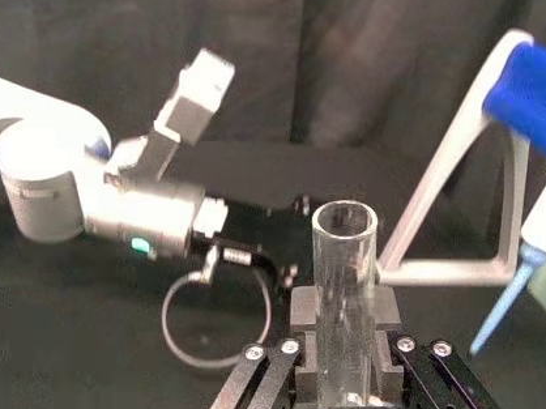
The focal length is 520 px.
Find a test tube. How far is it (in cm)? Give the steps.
Pixel: (344, 222)
Opposite edges: (316, 303), (372, 303)
Span in pixels = 372 - 316 = 56 px
Physical span ~ 1.5 cm
Depth = focal length * physical span / span in pixels = 520 * 1.5 / 56 = 13.9 cm
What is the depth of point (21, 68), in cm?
73.9
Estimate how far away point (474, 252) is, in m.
0.631
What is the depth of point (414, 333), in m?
0.495
